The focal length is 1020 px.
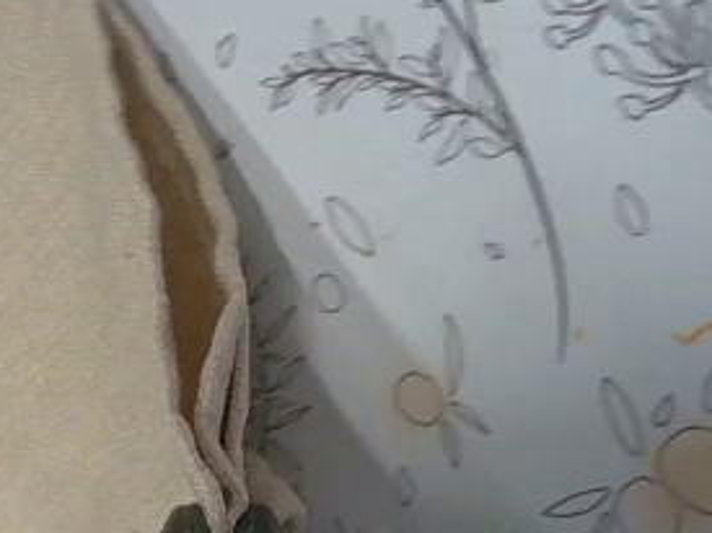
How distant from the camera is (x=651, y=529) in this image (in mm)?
140

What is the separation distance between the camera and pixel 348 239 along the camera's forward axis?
16.1 cm

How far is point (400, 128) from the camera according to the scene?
0.510 feet

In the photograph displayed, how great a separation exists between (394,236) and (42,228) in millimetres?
73

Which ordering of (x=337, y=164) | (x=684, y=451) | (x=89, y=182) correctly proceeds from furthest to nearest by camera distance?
(x=89, y=182) → (x=337, y=164) → (x=684, y=451)

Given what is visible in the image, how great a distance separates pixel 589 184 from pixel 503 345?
0.025 meters

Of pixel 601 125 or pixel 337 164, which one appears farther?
pixel 337 164

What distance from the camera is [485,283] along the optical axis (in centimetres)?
15.0

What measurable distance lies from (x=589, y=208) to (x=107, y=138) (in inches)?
3.33

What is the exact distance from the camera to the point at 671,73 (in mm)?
135

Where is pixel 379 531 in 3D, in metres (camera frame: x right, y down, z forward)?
(0.004, 0.043, 0.162)

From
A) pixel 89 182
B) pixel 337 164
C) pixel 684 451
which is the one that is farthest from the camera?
pixel 89 182

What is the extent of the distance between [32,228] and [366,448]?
7.9cm

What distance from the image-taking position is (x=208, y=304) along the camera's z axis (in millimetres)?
172

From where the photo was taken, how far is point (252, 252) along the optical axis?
0.561ft

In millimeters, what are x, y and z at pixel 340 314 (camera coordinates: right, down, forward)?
(-3, 8, 163)

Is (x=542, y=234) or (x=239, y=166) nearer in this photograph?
(x=542, y=234)

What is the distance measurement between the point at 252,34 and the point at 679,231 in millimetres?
73

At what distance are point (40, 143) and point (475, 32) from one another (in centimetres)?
8.6

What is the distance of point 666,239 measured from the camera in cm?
13.7

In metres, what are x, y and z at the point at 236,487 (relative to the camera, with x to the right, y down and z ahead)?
(-0.018, 0.033, 0.147)

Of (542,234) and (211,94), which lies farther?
(211,94)

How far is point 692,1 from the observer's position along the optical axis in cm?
13.4
